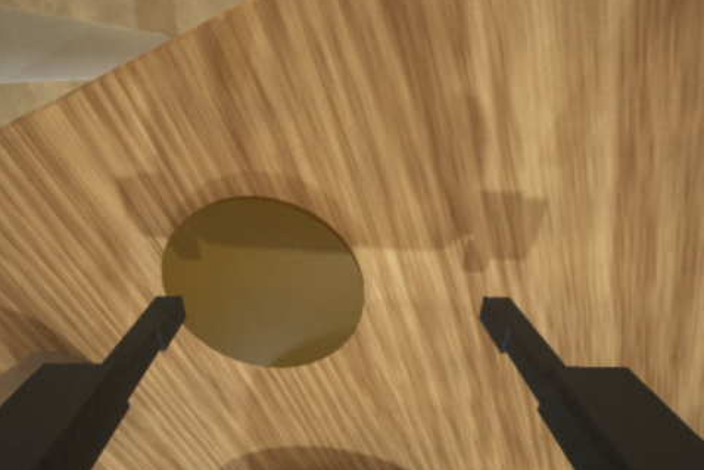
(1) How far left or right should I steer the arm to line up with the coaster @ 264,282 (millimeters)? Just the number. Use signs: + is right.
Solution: -28
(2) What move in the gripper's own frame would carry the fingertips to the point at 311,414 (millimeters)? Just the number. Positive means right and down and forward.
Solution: (-10, +96, +28)
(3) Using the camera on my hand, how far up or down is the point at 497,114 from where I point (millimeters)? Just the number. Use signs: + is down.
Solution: -61
